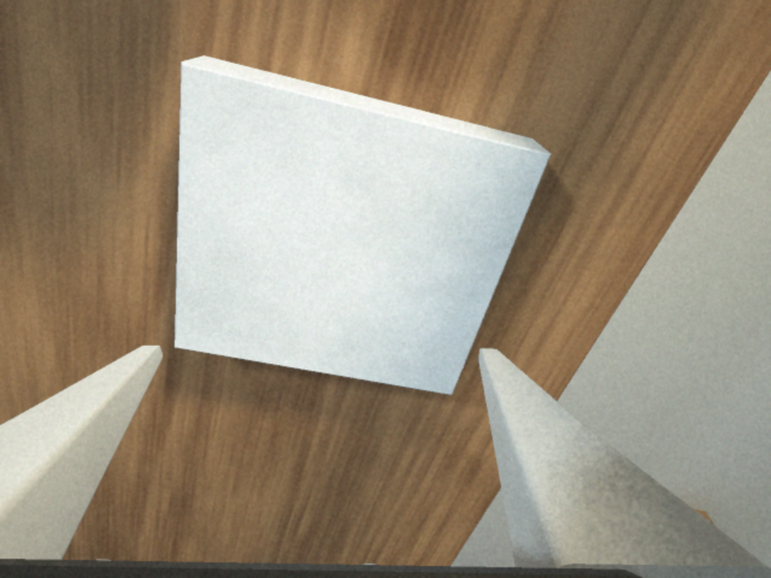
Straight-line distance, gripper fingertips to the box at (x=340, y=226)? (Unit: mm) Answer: About 88 mm from the box at (x=340, y=226).
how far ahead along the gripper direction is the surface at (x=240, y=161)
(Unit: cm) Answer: 8.7 cm more.
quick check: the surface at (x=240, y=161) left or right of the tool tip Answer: Pretty sure it's left.
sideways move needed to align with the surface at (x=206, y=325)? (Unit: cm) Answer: About 7.0 cm left.
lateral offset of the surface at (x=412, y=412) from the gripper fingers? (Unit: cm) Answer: That's 3.3 cm right.
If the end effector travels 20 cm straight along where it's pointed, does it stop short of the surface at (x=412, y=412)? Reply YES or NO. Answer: NO
